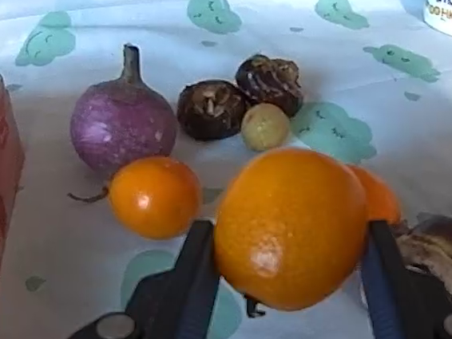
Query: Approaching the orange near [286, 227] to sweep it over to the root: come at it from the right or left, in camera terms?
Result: Right
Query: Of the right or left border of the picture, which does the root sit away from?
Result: Right
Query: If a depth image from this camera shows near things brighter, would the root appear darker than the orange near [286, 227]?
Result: Yes
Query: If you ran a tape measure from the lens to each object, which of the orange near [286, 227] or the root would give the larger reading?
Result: The root
